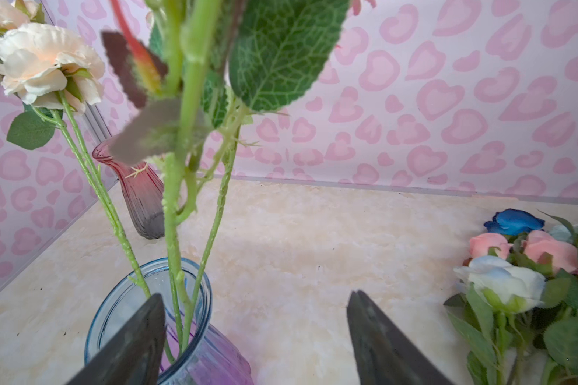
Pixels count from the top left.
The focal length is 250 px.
Is the stem at <226, 174> less than 15 centimetres from the gripper's fingertips? Yes or no?
yes

